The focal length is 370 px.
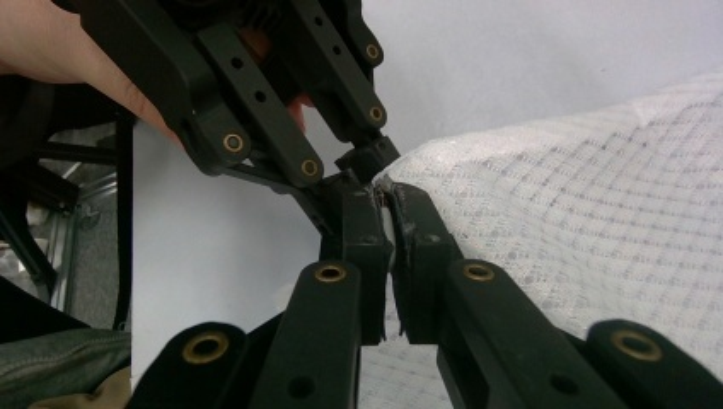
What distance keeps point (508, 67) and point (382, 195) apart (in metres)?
0.132

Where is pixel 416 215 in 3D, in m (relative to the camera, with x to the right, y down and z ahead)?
(0.013, 0.002, 0.082)

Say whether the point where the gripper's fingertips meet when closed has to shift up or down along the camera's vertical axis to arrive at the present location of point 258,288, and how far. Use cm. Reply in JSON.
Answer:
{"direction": "down", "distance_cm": 2.9}

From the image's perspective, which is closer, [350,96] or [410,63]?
[350,96]

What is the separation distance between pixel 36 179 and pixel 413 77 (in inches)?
51.00

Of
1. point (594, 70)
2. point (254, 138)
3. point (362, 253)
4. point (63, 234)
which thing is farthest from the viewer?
point (63, 234)

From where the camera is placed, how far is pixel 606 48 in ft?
0.577

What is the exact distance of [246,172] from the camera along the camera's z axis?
0.385 feet

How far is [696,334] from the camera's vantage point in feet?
0.374

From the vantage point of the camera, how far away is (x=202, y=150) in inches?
4.25

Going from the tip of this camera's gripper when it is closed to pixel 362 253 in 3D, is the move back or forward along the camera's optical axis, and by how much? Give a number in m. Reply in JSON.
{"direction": "back", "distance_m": 0.036}

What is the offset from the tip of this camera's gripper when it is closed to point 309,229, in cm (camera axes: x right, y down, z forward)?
(-3.2, 0.3, 5.9)

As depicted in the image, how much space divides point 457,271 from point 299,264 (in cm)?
10.4

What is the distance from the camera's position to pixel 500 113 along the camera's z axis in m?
0.174

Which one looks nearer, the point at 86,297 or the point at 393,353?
the point at 393,353

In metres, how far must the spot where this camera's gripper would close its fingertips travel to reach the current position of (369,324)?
0.039

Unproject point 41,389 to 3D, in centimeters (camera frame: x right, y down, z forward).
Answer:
(-24.0, 13.9, 27.8)

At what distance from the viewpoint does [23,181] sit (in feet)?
3.427

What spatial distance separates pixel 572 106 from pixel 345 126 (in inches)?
4.09

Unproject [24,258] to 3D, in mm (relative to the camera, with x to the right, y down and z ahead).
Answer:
(-924, 146, 1013)

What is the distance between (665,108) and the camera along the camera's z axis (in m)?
0.152

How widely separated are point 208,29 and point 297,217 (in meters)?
0.092

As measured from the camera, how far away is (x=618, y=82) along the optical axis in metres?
0.165

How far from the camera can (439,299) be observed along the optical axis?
77mm

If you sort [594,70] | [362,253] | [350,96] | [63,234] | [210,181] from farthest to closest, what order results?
[63,234], [210,181], [594,70], [350,96], [362,253]

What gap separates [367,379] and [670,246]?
11.6 cm

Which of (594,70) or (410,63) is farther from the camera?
(410,63)
